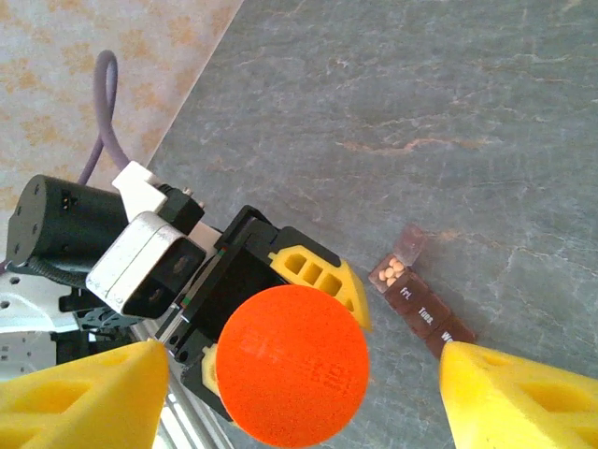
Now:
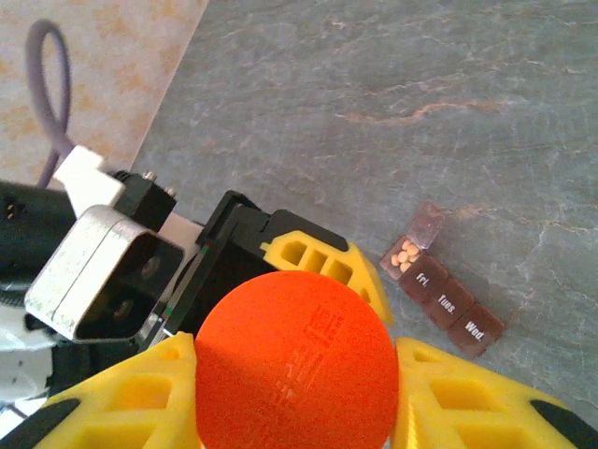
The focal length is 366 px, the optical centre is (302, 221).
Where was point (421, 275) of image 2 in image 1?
[405, 289]
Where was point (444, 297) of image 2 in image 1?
[424, 310]
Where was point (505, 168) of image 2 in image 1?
[482, 199]
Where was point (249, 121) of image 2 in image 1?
[255, 143]
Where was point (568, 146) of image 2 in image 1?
[535, 182]
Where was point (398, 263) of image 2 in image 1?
[385, 278]
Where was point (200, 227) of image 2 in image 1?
[219, 234]
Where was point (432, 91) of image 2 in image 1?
[421, 127]
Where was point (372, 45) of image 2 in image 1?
[371, 83]
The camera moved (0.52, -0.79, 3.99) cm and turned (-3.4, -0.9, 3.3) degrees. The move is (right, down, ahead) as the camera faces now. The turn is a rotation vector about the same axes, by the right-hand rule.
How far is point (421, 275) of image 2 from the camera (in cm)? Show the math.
Same point in image 1: (405, 289)
Lens distortion: small
Corrected for the turn = (405, 289) rotated by (3.4, 0.9, -3.3) degrees = (413, 261)
Parallax in y = 261 - 275 = -14 px
Pixels from centre = 261 - 221 = 40 px
Depth = (focal length * move down - pixels from centre * move ahead) / parallax = (366 * (-0.79) - 40 * 3.99) / (-14) = (-289.14 - 159.6) / (-14) = -448.74 / (-14) = 32.1 cm
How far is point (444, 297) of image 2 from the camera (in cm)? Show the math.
Same point in image 1: (424, 310)
Lens distortion: small
Corrected for the turn = (424, 310) rotated by (3.4, 0.9, -3.3) degrees = (433, 280)
Parallax in y = 280 - 297 = -17 px
Pixels from centre = 280 - 221 = 59 px
Depth = (focal length * move down - pixels from centre * move ahead) / parallax = (366 * (-0.79) - 59 * 3.99) / (-17) = (-289.14 - 235.41) / (-17) = -524.55 / (-17) = 30.9 cm
